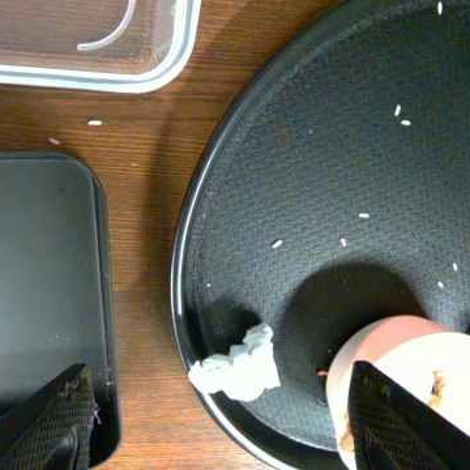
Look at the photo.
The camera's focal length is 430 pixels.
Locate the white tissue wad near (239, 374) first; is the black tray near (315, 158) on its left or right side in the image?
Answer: right
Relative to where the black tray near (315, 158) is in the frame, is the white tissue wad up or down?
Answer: down
